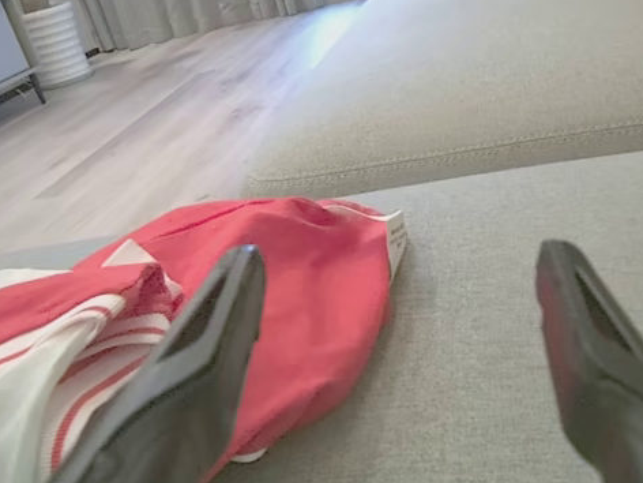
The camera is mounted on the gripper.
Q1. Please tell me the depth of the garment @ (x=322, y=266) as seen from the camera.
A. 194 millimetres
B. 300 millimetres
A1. B

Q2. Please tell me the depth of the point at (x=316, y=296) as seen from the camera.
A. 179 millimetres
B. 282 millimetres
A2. B

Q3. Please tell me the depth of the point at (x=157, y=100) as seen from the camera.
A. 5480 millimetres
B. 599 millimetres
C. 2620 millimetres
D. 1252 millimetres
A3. C

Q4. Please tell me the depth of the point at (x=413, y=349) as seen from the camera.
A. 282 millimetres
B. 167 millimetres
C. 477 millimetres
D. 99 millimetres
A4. A

